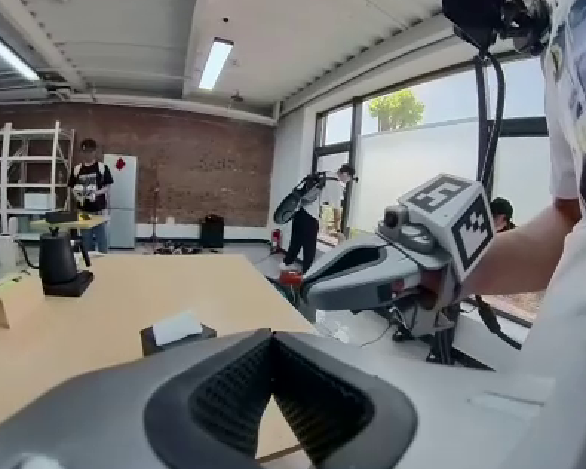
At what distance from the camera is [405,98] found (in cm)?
224.4

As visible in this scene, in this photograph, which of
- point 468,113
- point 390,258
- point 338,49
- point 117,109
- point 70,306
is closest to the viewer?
point 390,258

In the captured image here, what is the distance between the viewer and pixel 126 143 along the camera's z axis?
306.6 centimetres

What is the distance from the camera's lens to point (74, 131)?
2538mm

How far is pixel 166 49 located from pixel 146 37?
33.8 centimetres

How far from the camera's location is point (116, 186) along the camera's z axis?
9.054 ft

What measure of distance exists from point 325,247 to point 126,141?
12.429ft

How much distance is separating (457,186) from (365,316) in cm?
230.3

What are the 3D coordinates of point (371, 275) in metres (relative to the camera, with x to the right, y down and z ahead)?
(0.068, 0.035, 0.190)

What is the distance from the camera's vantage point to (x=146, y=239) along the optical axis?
11.778 feet

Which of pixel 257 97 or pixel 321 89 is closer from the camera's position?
pixel 321 89

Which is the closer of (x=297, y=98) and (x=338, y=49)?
(x=338, y=49)

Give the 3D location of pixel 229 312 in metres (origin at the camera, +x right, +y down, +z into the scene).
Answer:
(-0.191, 0.240, 0.647)

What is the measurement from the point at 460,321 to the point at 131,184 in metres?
4.316

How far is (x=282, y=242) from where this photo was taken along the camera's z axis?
4.117 metres

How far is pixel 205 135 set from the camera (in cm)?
371.8

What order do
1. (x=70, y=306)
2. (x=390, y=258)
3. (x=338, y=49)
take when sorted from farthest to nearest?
(x=338, y=49)
(x=70, y=306)
(x=390, y=258)

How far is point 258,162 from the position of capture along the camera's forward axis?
171.34 inches

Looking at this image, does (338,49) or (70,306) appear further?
(338,49)

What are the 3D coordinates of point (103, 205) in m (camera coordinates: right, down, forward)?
(-2.216, -0.323, 2.079)

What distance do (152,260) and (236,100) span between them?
117.15 inches

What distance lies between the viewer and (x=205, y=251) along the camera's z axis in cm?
353.1

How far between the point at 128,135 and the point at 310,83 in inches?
125.91
